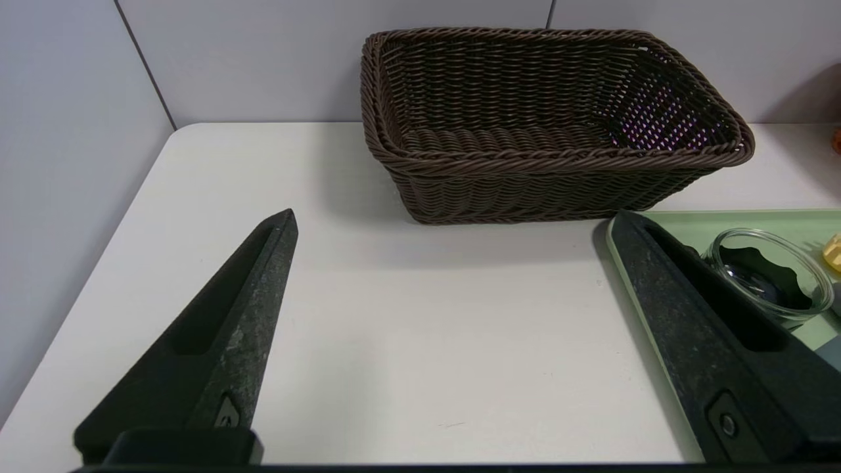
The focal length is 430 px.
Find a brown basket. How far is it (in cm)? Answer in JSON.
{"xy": [535, 125], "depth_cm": 47.1}
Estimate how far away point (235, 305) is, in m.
0.082
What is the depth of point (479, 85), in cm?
43.8
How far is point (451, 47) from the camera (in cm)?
41.3
